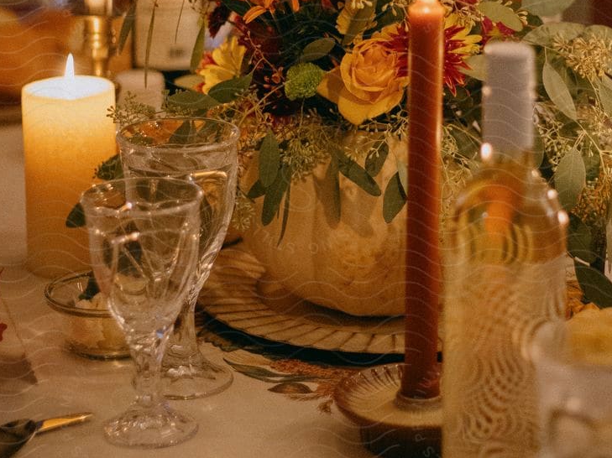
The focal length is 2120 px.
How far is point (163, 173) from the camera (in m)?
1.422
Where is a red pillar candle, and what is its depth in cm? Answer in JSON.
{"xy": [422, 184], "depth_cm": 131.0}
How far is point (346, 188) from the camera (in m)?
1.507
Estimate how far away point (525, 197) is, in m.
1.214
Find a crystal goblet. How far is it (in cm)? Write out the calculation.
Position in the image: (216, 212)
Edge pixels: (182, 116), (197, 396)
Apparent size = sqrt((197 - 182)**2 + (396 - 116)**2) = 280 px
Actual size ~ 19.3 cm
Distance = focal length * actual size / apparent size = 2120 * 19.3 / 280 = 146.1 cm
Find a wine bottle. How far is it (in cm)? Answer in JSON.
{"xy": [501, 303], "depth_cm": 122.7}
